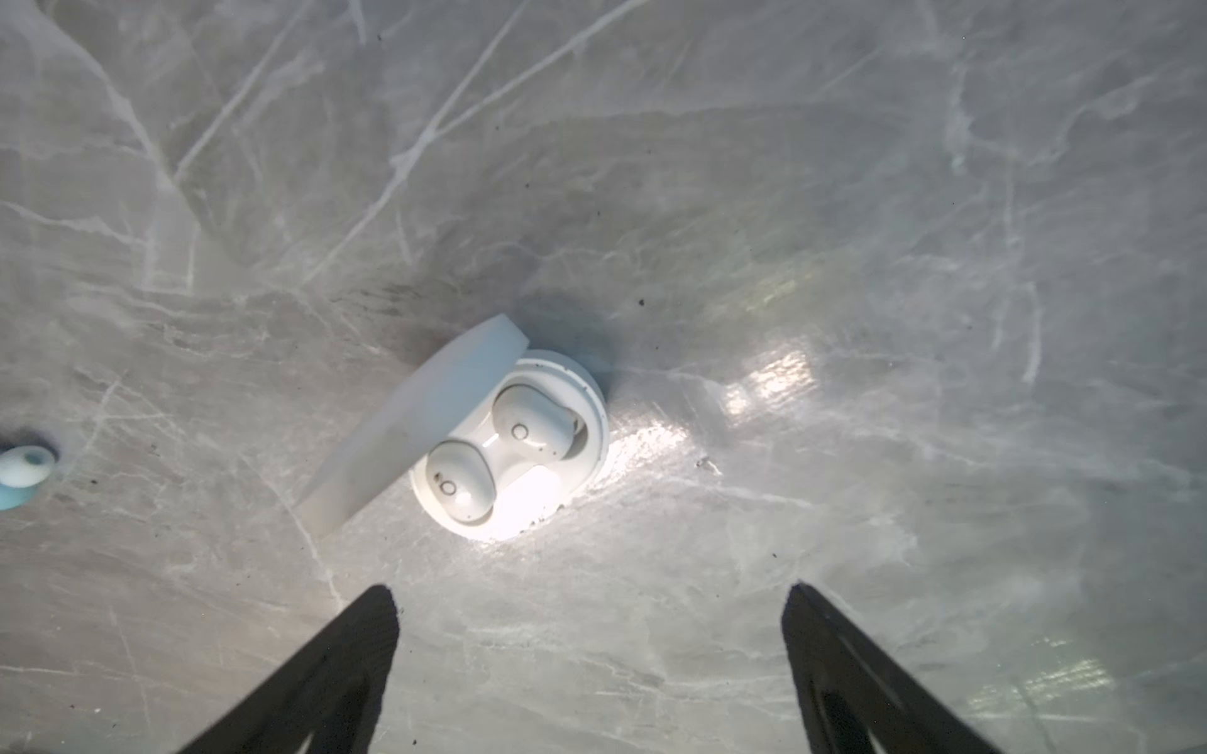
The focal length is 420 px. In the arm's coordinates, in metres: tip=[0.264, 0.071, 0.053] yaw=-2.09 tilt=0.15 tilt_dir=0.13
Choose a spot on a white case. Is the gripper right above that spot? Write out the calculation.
White case: at (591, 409)
Where the gripper would land: (597, 484)
Error right in the image ≈ 0.000 m
Error up in the image ≈ 0.034 m
Image right, in the arm's axes = (cos(yaw), sin(yaw)) = (cos(-2.09), sin(-2.09)) = (-0.496, -0.868)
Image up, in the arm's axes = (-sin(yaw), cos(yaw)) = (0.868, -0.496)
Move = error right × image right + error up × image up = 0.000 × (-0.496, -0.868) + 0.034 × (0.868, -0.496) = (0.030, -0.017) m
New position = tip + move = (0.264, 0.071) + (0.030, -0.017) = (0.294, 0.054) m
Distance to move = √(0.030² + (-0.017)²) = 0.034 m
Lined up (within 0.02 m)? 0.034 ≥ 0.02, so no
